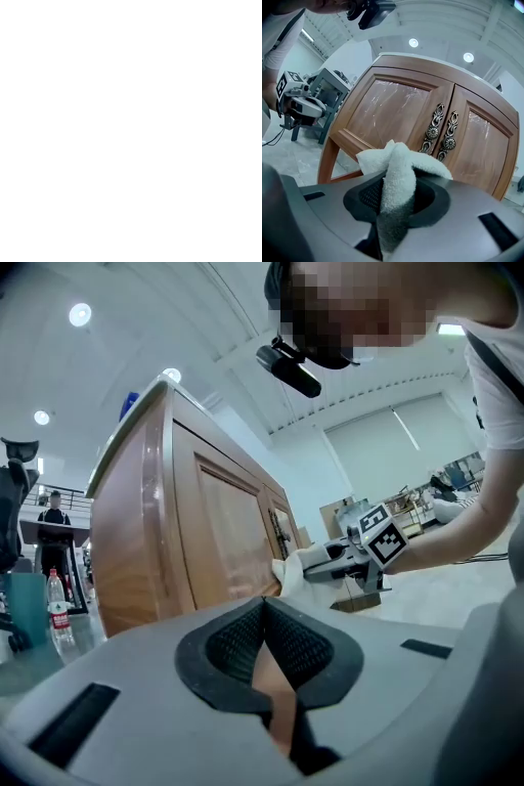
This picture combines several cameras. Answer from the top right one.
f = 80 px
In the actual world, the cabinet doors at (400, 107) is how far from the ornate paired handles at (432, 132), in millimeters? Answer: 96 millimetres.
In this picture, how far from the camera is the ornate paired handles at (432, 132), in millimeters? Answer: 136 millimetres.
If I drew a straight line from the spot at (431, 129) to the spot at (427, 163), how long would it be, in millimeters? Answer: 84 millimetres.
